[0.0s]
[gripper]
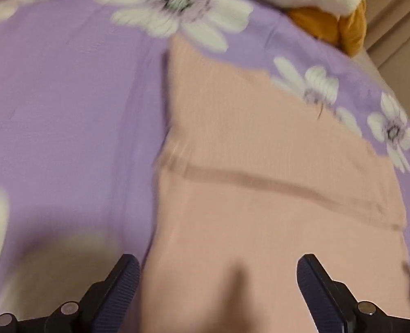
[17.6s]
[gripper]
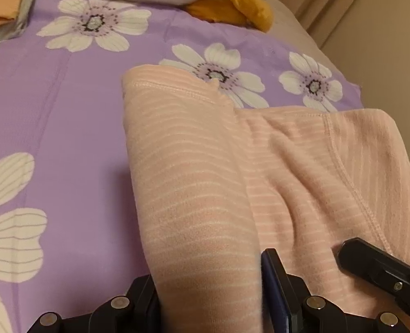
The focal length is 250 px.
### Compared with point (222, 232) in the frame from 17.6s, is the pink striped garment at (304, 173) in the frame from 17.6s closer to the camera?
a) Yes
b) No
b

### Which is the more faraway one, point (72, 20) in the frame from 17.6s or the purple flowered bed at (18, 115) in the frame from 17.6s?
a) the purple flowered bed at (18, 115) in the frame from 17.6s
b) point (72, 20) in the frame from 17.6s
b

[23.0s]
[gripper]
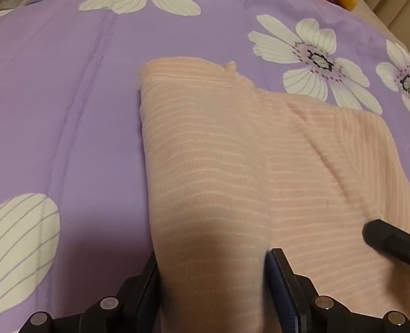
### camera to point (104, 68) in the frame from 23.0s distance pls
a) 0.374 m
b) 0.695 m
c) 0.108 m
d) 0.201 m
d

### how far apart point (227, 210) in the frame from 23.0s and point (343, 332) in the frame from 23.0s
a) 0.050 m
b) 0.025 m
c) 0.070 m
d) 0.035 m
c

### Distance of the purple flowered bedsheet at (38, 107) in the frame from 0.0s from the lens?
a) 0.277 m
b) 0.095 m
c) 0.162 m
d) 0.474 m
c

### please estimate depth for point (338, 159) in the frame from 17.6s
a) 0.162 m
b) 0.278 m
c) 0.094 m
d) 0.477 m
a

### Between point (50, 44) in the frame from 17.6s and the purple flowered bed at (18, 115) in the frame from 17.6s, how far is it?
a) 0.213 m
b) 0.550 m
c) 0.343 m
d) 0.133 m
a

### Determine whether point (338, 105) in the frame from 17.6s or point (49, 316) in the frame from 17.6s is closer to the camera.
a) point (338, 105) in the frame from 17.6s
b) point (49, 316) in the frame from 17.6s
b

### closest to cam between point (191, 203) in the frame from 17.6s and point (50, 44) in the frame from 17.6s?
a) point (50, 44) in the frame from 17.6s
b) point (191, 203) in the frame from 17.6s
b

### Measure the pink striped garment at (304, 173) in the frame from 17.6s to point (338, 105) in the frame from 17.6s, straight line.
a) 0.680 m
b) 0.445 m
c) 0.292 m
a

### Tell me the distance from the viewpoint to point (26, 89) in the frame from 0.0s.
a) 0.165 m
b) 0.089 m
a

